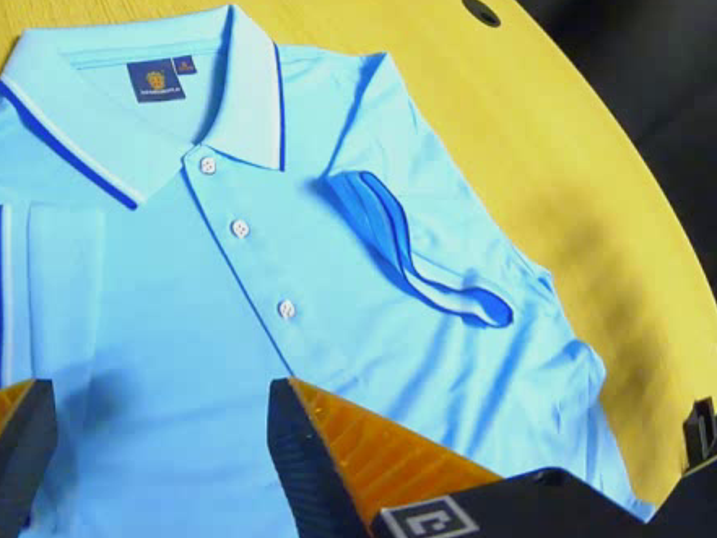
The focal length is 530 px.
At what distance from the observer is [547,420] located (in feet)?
1.020

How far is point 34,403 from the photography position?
0.118 m

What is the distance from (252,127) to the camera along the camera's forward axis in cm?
25.9

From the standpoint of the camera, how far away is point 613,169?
517mm

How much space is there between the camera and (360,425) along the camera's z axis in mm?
129

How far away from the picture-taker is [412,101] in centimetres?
33.8

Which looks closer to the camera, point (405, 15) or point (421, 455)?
point (421, 455)

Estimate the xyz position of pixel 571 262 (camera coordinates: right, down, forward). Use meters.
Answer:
(0.173, 0.004, 0.392)

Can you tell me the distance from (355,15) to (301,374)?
32.1 centimetres

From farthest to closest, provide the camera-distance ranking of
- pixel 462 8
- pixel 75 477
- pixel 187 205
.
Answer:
1. pixel 462 8
2. pixel 187 205
3. pixel 75 477

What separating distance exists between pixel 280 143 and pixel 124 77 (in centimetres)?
9.5

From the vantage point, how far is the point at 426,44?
0.415m

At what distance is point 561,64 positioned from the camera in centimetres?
57.8

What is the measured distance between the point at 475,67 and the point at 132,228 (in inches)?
14.43

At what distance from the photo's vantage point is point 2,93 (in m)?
0.190

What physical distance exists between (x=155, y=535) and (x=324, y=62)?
1.055 feet

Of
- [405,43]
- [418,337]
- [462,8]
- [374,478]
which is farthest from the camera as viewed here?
[462,8]

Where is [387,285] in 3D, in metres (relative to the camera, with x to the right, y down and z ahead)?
(0.016, 0.010, 0.276)

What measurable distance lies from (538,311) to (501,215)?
8.2 centimetres

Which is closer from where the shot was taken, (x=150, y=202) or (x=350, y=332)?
(x=150, y=202)

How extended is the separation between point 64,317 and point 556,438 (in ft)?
0.999

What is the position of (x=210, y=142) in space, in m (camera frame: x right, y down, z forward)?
(-0.072, -0.071, 0.240)

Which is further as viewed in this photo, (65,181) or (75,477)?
(65,181)
